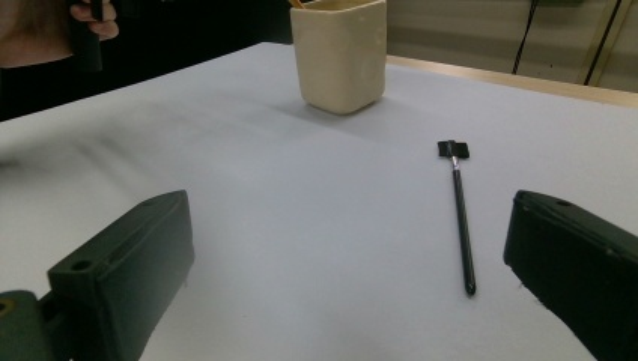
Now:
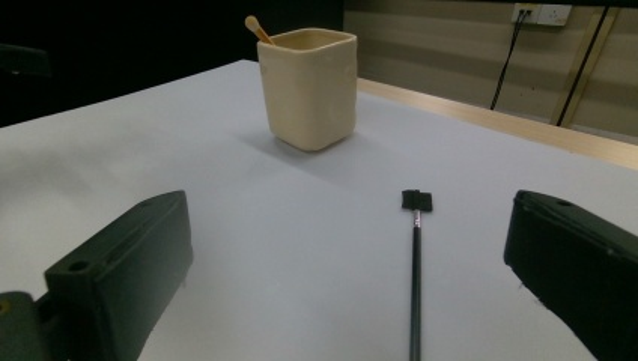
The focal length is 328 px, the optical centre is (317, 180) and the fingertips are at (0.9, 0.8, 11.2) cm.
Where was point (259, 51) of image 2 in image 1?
[292, 17]
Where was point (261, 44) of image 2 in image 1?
[294, 10]
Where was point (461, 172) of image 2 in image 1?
[493, 125]
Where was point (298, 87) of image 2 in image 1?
[332, 48]
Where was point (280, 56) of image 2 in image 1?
[314, 18]
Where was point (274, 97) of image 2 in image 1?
[307, 61]
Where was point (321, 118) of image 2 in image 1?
[354, 79]
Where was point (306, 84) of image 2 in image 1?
[340, 45]
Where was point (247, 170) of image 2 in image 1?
[283, 133]
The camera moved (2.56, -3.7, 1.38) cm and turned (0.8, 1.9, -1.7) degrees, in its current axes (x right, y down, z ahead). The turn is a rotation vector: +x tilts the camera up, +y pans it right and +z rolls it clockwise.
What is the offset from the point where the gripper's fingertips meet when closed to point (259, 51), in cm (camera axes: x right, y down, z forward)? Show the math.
Match in image 1: (292, 17)
Lens distortion: small
Without the rotation = (292, 17) rotated by (-0.8, -1.9, 1.7) degrees = (286, 21)
Disparity in y = 21 - 51 = -30 px
Pixels from centre = 21 - 180 = -159 px
Depth = (focal length × move down - pixels from centre × move ahead) / disparity = (328 × (-3.7) - (-159) × 1.38) / (-30) = (-1213.6 - (-219.42)) / (-30) = -994.18 / (-30) = 33.1 cm
Right of the camera = (x - centre x) × depth / focal length = (259 - 317) × 33.1 / 328 = -5.9 cm
Down from the camera = (y - centre y) × depth / focal length = (51 - 180) × 33.1 / 328 = -13.0 cm
Offset = (right, down, depth) - fingertips = (-5.9, -13.0, 33.1) - (0.9, 0.8, 11.2) = (-6.8, -13.8, 21.9) cm
Between the fingers? no
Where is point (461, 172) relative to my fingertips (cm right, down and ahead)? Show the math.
Match in image 1: (493, 125)
Lens distortion: small
Without the rotation = (493, 125) rotated by (-0.8, -1.9, 1.7) degrees = (480, 136)
Disparity in y = 136 - 172 = -36 px
Pixels from centre = 136 - 180 = -44 px
Depth = (focal length × move down - pixels from centre × move ahead) / disparity = (328 × (-3.7) - (-44) × 1.38) / (-36) = (-1213.6 - (-60.72)) / (-36) = -1152.88 / (-36) = 32.0 cm
Right of the camera = (x - centre x) × depth / focal length = (461 - 317) × 32.0 / 328 = 14.0 cm
Down from the camera = (y - centre y) × depth / focal length = (172 - 180) × 32.0 / 328 = -0.8 cm
Offset = (right, down, depth) - fingertips = (14.0, -0.8, 32.0) - (0.9, 0.8, 11.2) = (13.1, -1.6, 20.8) cm
Between the fingers? no
